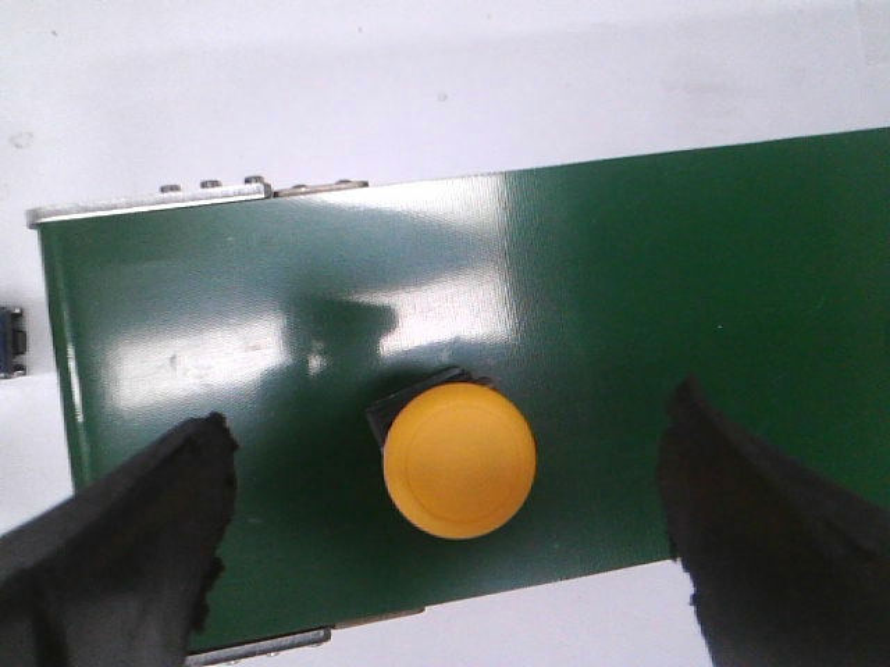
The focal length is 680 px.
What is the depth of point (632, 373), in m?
0.250
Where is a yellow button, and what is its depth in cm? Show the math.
Position in the image: (459, 452)
Edges: (459, 382), (459, 538)
Apparent size = 538 - 382 = 156 px
Real size ≈ 3.6 cm
Depth = focal length · real size / apparent size = 680 · 3.6 / 156 = 15.7 cm
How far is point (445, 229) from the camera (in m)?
0.242
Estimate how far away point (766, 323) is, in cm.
25.6
